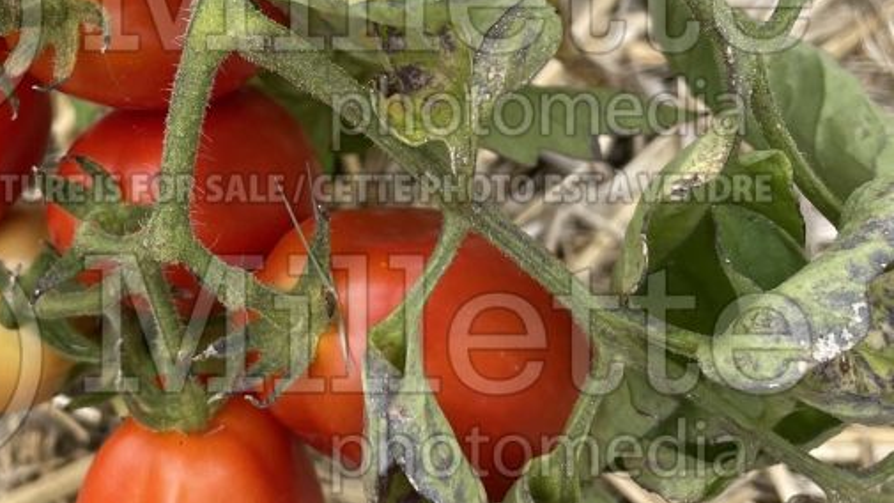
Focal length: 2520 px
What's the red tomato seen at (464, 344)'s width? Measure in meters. The red tomato seen at (464, 344): about 0.038 metres.
